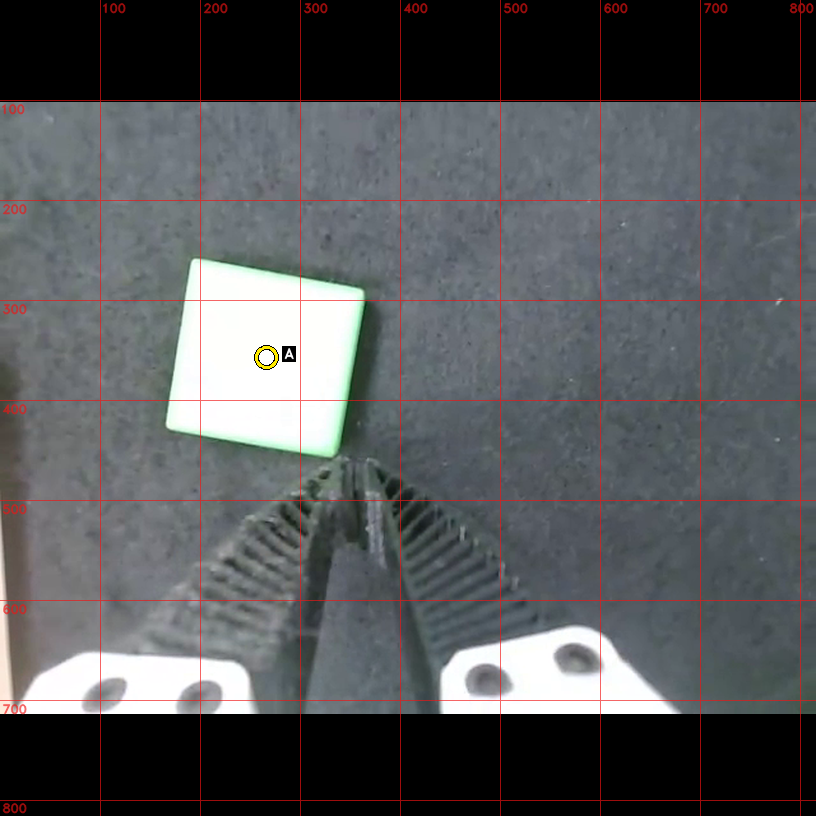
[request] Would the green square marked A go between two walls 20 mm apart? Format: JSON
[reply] {"answer": false}
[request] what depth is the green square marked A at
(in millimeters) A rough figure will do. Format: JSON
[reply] {"answer_mm": 120}
